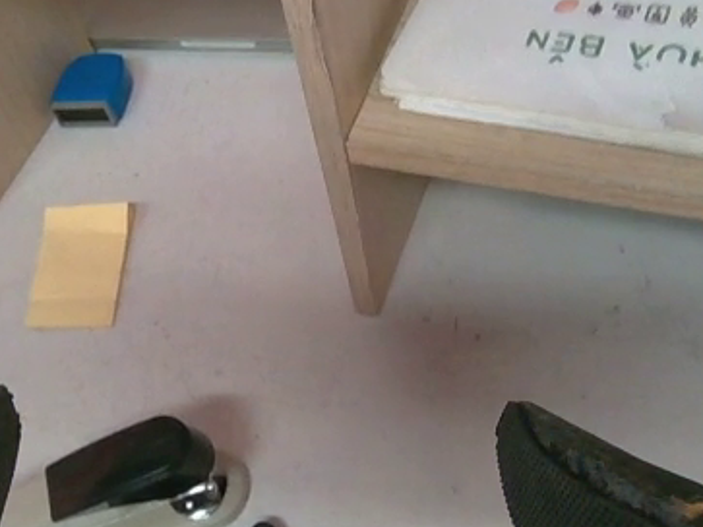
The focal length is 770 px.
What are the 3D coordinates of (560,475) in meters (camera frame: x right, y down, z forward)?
(0.033, 0.033, 0.122)

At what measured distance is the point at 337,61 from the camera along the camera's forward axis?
25.7 centimetres

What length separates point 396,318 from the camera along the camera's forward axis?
376 millimetres

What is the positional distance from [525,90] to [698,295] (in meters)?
0.159

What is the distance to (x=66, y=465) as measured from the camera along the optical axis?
0.293 metres

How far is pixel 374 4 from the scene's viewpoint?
27.8 centimetres

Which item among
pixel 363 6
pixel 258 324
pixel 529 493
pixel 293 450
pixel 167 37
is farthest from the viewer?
pixel 167 37

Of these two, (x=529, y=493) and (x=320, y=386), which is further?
(x=320, y=386)

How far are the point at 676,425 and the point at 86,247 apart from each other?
307 millimetres

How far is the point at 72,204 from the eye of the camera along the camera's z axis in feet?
1.462

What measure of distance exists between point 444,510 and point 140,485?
127 mm

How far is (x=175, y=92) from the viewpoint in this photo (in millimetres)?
488

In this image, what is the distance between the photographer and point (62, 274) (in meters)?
0.411

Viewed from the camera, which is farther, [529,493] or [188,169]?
[188,169]

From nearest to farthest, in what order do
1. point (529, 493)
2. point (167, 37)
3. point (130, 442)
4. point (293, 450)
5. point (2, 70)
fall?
point (529, 493), point (130, 442), point (293, 450), point (2, 70), point (167, 37)

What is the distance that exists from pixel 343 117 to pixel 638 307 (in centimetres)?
17.6

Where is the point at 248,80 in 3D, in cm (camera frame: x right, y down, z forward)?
(-6.5, -11.4, 48.5)

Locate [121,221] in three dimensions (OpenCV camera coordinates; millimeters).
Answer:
(-130, -23, 423)

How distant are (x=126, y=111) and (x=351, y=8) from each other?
26.9cm

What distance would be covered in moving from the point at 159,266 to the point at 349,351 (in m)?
0.119

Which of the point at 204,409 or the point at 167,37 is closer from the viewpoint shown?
the point at 204,409

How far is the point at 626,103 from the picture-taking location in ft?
0.828

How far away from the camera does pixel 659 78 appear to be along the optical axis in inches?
10.04
